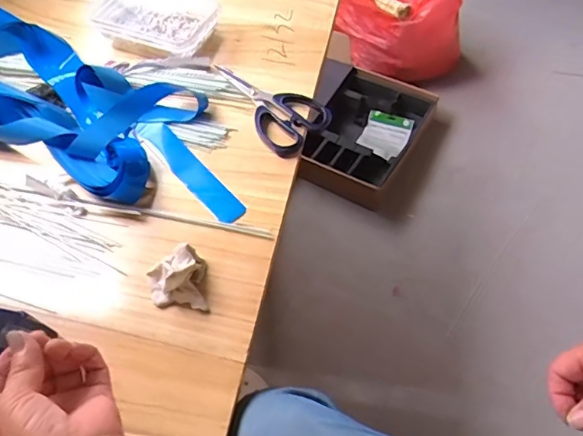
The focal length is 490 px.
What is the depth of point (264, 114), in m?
0.662
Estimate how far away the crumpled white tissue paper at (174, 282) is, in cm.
52.1
